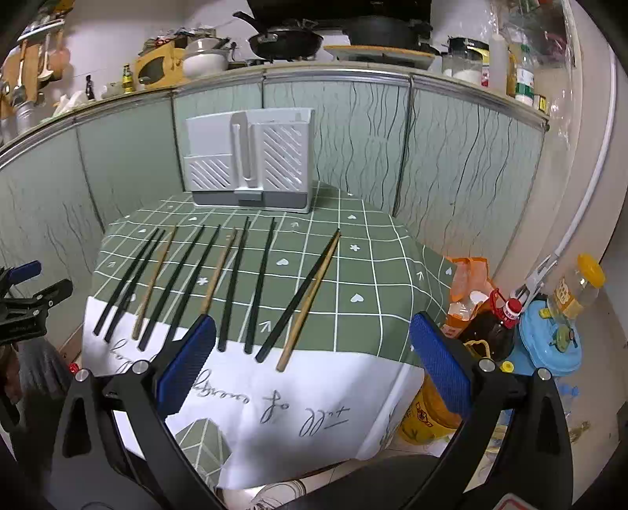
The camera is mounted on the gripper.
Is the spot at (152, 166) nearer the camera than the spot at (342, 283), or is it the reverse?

The spot at (342, 283).

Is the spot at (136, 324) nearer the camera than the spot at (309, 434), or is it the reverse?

The spot at (309, 434).

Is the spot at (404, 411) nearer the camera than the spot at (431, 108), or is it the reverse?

The spot at (404, 411).

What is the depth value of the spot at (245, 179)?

40.7 cm.

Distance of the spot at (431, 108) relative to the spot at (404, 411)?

68.5 cm.

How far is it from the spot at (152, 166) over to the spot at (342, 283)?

92.7 cm.

